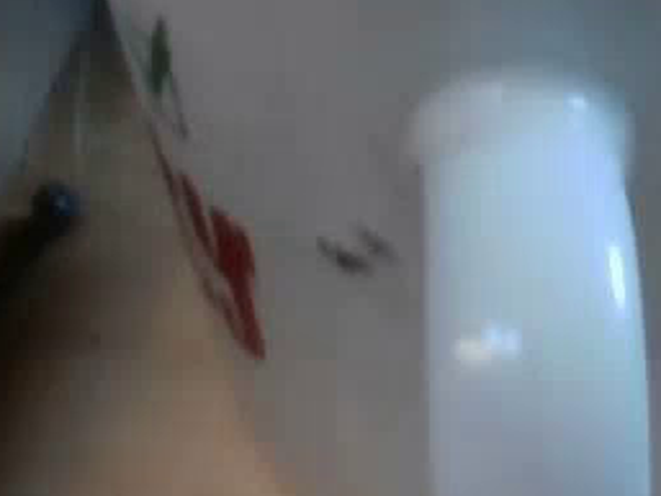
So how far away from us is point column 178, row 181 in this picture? About 16.3 cm.
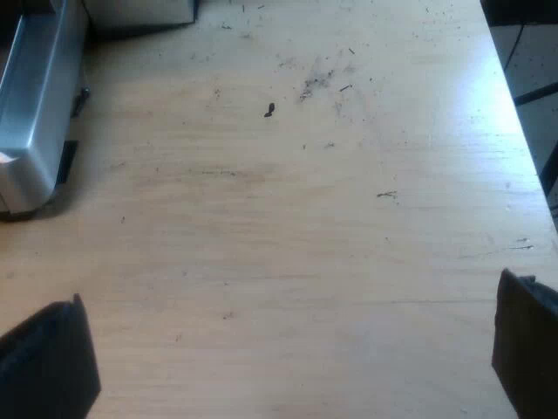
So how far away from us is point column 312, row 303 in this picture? About 29.1 cm.
